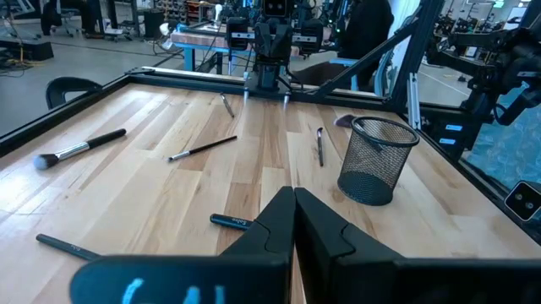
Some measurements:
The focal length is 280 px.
The dark-handled brush at (78, 252) is fixed. To meet it, should the silver ferrule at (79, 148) go farther from the camera or closer to the camera? Choose one of those two.
(A) closer (B) farther

A

Tell me: right or left, which direction moves the gripper away from the silver ferrule?
(A) right (B) left

A

I need the gripper to get closer to the dark-handled brush at (78, 252). In the image, should it go down or up?
(A) up (B) down

B

Alignment check: must the dark-handled brush at (78, 252) move left or right in the picture to be in line with the fixed gripper?
(A) right (B) left

A

What displacement of the makeup brush at (46, 160), in camera-frame left/right, up/down and forward/back, would make it coincide with the dark-handled brush at (78, 252)?
(A) right by 11.8 cm, up by 8.4 cm, back by 10.5 cm (B) right by 11.8 cm, down by 8.4 cm, back by 10.5 cm (C) left by 11.8 cm, down by 8.4 cm, back by 10.5 cm (D) left by 11.8 cm, up by 8.4 cm, back by 10.5 cm

B

In the image, is the silver ferrule up or down from the dark-handled brush at (78, 252)?
(A) up (B) down

A

